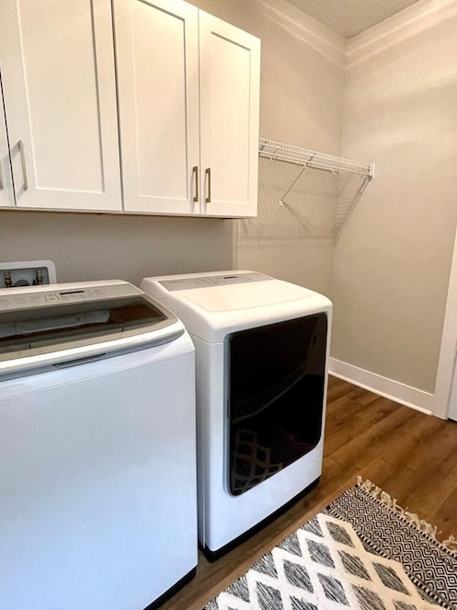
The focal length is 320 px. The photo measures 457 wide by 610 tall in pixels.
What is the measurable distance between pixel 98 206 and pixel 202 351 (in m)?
0.70

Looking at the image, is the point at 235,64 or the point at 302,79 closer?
the point at 235,64

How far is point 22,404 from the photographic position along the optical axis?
0.75 meters

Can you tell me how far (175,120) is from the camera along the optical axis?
1.36m

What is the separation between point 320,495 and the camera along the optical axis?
5.40ft

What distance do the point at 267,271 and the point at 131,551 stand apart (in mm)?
1752

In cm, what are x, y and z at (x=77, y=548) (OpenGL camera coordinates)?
(-41, -67, -91)

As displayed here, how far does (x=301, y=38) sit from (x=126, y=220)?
179 cm

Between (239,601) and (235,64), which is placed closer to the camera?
(239,601)

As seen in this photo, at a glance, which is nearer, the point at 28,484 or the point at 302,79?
the point at 28,484

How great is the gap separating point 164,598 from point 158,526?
0.34 m

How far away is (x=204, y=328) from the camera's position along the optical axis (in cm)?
111

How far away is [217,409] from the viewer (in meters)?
1.16

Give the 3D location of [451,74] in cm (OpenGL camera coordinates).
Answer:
(139, 144, -194)

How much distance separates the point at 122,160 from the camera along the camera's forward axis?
1.26m

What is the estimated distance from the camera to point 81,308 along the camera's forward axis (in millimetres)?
1120

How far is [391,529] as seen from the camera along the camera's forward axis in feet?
4.80

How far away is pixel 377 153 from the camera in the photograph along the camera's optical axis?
7.75ft

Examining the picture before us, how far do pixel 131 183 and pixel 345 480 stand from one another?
1820 millimetres

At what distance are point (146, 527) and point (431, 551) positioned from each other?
3.97 feet

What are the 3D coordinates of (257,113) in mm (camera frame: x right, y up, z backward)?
(152, 993, -1622)

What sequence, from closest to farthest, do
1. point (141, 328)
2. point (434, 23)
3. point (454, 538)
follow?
point (141, 328) → point (454, 538) → point (434, 23)

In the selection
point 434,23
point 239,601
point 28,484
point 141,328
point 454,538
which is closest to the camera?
point 28,484
